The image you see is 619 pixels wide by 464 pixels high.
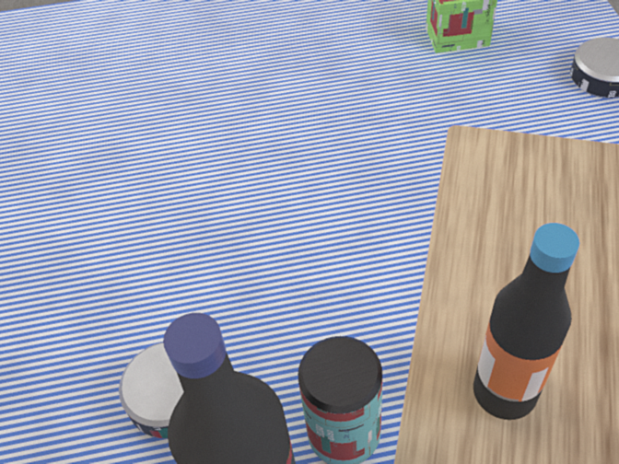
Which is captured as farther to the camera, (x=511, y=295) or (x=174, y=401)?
(x=174, y=401)

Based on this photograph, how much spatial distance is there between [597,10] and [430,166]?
1.272ft

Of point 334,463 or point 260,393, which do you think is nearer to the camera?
point 260,393

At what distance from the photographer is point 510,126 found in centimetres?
87.5

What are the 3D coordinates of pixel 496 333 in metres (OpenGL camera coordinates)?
(0.147, -0.080, -0.560)

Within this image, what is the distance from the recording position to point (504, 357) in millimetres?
570

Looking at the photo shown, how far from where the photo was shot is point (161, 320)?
2.420 ft

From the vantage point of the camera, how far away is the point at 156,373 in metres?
0.662

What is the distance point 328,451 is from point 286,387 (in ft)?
0.307

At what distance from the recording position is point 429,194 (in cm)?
81.7

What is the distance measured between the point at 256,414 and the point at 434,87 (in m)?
0.605

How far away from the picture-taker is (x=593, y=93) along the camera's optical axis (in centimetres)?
89.2

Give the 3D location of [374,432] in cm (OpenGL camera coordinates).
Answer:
(5.4, -16.7, -60.0)

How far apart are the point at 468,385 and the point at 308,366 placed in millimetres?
190

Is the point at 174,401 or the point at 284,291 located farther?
the point at 284,291

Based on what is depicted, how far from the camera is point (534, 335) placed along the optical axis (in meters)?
0.534

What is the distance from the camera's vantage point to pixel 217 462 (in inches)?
17.11
